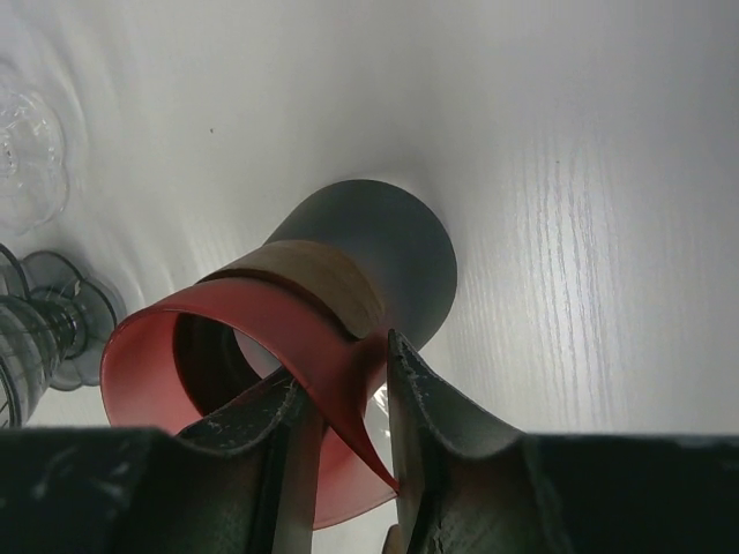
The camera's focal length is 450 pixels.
Operator: Tell me the distance from the viewpoint to the spot at (218, 192). Give it in cm. Tell me briefly.
Robot: The camera is 24.0 centimeters from the spot at (218, 192).
Operator: Tell me the distance from the viewpoint to the spot at (346, 89). Give it in cm. Tell me briefly.
Robot: The camera is 20.9 centimeters from the spot at (346, 89).
Operator: Tell me the distance from the viewpoint to the spot at (715, 269). Give it in cm. Tell me briefly.
Robot: The camera is 19.5 centimeters from the spot at (715, 269).
Operator: Tell me the distance from the viewpoint to the spot at (551, 186). Give it in cm. Tell me briefly.
Robot: The camera is 20.1 centimeters from the spot at (551, 186).
Operator: Tell me the distance from the viewpoint to the spot at (60, 329). Give it in cm. Tell me briefly.
Robot: The camera is 26.6 centimeters from the spot at (60, 329).
Operator: Tell me the distance from the viewpoint to the spot at (307, 165). Give it in cm. Tell me briefly.
Robot: The camera is 22.4 centimeters from the spot at (307, 165).
Operator: Find the distance between the spot at (731, 279) and the camera. Give it in cm. Tell me briefly.
Robot: Approximately 19.5 centimeters.
